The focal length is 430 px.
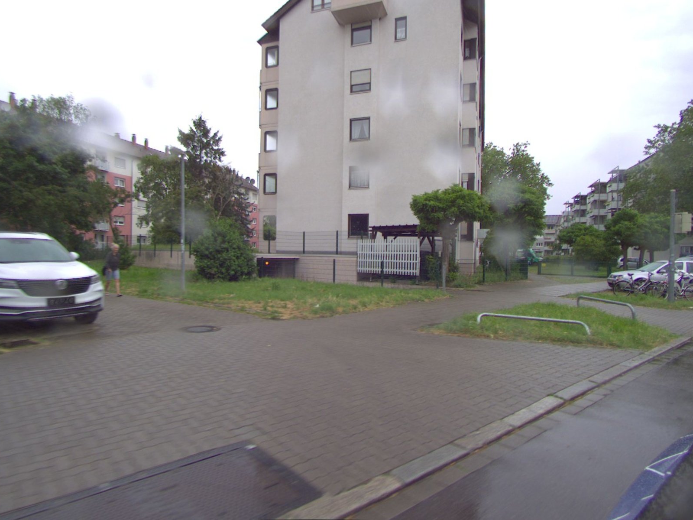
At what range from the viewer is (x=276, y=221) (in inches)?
1068

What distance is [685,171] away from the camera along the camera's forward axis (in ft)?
170

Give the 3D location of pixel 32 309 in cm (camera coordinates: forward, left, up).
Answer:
(668, 513, -78)

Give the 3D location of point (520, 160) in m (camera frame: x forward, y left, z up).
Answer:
(71.20, -27.79, 15.31)

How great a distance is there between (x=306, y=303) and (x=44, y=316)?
19.6ft

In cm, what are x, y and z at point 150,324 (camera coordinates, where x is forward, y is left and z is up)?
(821, 385, -123)

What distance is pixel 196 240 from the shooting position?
18.6 metres

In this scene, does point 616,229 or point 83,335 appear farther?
point 616,229

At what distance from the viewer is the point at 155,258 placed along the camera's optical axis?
29374 millimetres

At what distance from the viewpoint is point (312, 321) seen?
9111 mm

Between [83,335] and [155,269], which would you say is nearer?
[83,335]

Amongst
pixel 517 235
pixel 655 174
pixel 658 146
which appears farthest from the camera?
pixel 655 174

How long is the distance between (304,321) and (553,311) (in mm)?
5702

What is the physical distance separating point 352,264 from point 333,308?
1127cm

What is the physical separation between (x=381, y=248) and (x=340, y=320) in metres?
11.5

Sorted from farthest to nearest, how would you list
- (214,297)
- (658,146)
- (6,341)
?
(658,146), (214,297), (6,341)

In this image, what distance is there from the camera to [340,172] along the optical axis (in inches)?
1022

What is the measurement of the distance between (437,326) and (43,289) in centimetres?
709

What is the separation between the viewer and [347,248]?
84.0ft

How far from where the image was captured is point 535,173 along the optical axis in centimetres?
8005

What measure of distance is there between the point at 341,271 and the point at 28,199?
29362mm

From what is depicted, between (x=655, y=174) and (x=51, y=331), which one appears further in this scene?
(x=655, y=174)

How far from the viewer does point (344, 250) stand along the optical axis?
2563cm
